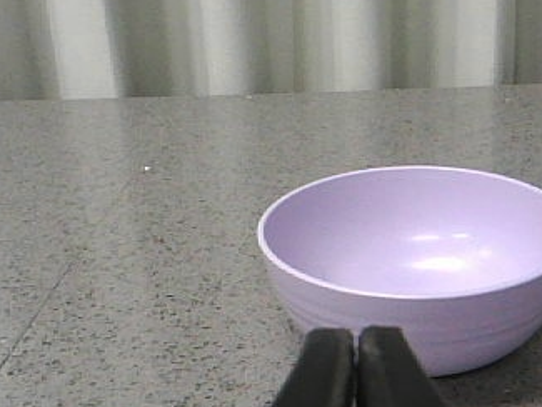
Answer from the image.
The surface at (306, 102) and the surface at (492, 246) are 39.6 cm apart.
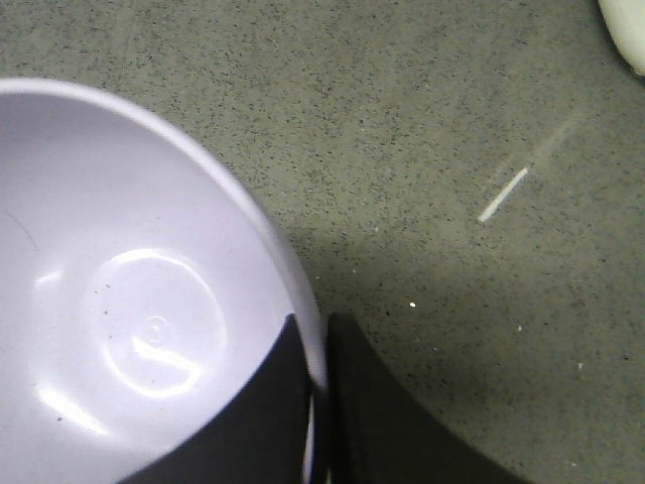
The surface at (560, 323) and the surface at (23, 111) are 35.5 cm apart.
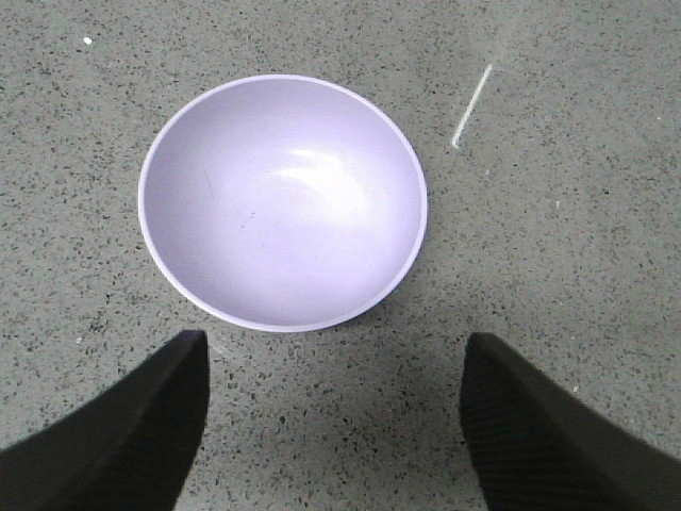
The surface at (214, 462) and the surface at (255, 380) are 4.1 cm apart.
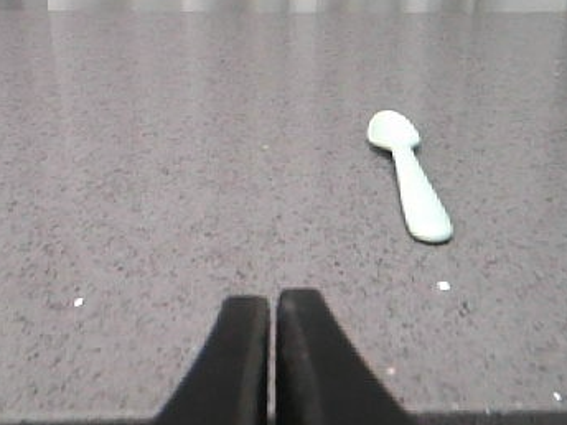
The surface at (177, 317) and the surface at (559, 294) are 16.7 cm apart.
